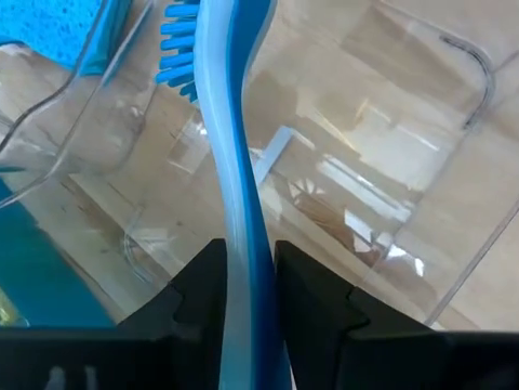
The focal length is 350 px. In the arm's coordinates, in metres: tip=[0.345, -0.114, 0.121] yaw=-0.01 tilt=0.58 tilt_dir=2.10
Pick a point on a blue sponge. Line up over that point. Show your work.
Blue sponge: at (47, 25)
Spot straight below the gripper: (256, 259)
Offset right in the picture ≈ -0.161 m
Offset up in the picture ≈ 0.155 m
Picture right, in the arm's axes = (cos(yaw), sin(yaw)) = (cos(-0.01), sin(-0.01)) = (1.000, -0.010)
Picture up, in the arm's axes = (-sin(yaw), cos(yaw)) = (0.010, 1.000)
Move = offset right * picture right + offset up * picture up = -0.161 * (1.000, -0.010) + 0.155 * (0.010, 1.000) = (-0.159, 0.157) m
Goal = tip + move = (0.345, -0.114) + (-0.159, 0.157) = (0.186, 0.043) m
Distance to move = sqrt((-0.159)^2 + 0.157^2) = 0.223 m
Lined up before the move (within 0.02 m)? 0.223 >= 0.02, so no
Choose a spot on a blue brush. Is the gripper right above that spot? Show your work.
Blue brush: at (256, 345)
Spot straight below the gripper: (256, 259)
Offset right in the picture ≈ 0.004 m
Offset up in the picture ≈ -0.021 m
Picture right, in the arm's axes = (cos(yaw), sin(yaw)) = (cos(-0.01), sin(-0.01)) = (1.000, -0.010)
Picture up, in the arm's axes = (-sin(yaw), cos(yaw)) = (0.010, 1.000)
Move = offset right * picture right + offset up * picture up = 0.004 * (1.000, -0.010) + (-0.021) * (0.010, 1.000) = (0.004, -0.021) m
Goal = tip + move = (0.345, -0.114) + (0.004, -0.021) = (0.349, -0.135) m
Distance to move = sqrt(0.004^2 + (-0.021)^2) = 0.021 m
Lined up (within 0.02 m)? 0.021 >= 0.02, so no
